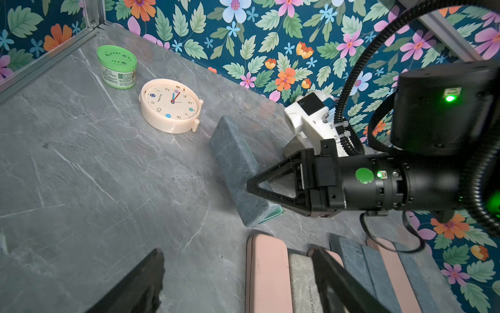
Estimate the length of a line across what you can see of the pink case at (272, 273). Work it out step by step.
Physical span ~ 7.2 cm
Endpoints: (246, 273), (289, 273)
Apparent span = 289 - 246 = 43 px
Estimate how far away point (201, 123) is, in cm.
43.2
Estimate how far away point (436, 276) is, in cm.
52.1
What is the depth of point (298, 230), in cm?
38.4
